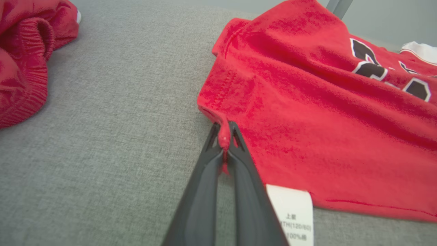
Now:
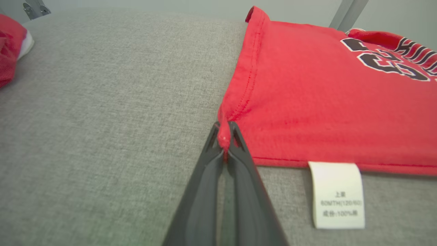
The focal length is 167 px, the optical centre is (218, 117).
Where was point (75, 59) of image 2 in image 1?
[117, 28]
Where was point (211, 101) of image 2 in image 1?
[212, 55]
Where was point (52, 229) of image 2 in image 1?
[122, 106]
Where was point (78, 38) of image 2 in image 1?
[115, 16]
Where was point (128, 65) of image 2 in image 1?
[155, 33]
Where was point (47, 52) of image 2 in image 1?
[94, 23]
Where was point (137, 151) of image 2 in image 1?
[167, 76]
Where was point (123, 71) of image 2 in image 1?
[152, 36]
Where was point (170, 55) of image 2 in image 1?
[184, 28]
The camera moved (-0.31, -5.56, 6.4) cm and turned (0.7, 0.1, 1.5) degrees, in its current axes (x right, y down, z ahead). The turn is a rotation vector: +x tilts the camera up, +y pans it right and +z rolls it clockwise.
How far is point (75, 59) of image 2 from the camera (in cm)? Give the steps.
In image 1: (117, 28)
Lens distortion: too large to triangulate
Depth by eye ≈ 14.7 cm
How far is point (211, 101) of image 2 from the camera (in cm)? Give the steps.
In image 1: (212, 55)
Lens distortion: small
Without the rotation = (212, 55) rotated by (-0.7, -0.1, -1.5) degrees = (210, 57)
Disparity in y = 57 − 101 = -44 px
Pixels from centre = 57 − 117 = -60 px
Depth = (focal length × move down − pixels from centre × move ahead) / disparity = (167 × (-5.56) − (-60) × 6.4) / (-44) = (-928.52 − (-384)) / (-44) = -544.52 / (-44) = 12.4 cm
